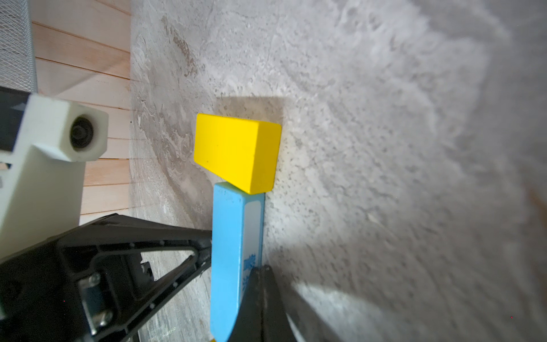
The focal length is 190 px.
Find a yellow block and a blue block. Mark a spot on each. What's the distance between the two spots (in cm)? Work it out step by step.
Yellow block: pixel (236, 147), depth ≈ 8.7 cm
Blue block: pixel (238, 208), depth ≈ 8.5 cm
Gap across the image ≈ 2.5 cm
Depth gap = 8.7 - 8.5 = 0.2 cm
Total distance = √(gap across the image² + depth gap²) = √(2.5² + 0.2²) = 2.5 cm
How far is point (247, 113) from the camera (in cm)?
10.4
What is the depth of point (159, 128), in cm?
23.4
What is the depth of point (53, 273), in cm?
8.6
